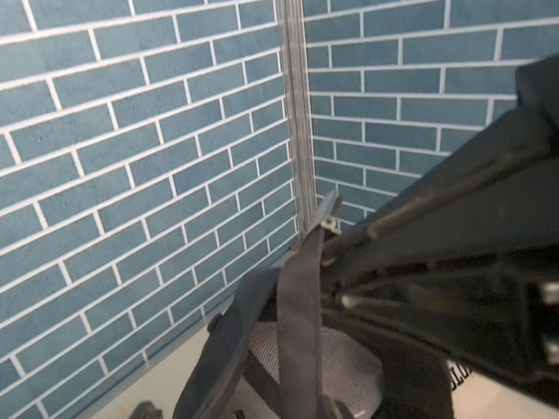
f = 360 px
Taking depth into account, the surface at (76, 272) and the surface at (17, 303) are 7.5 centimeters apart.
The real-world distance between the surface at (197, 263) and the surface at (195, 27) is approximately 36.6 centimeters.
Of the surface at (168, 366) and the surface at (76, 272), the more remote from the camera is the surface at (168, 366).
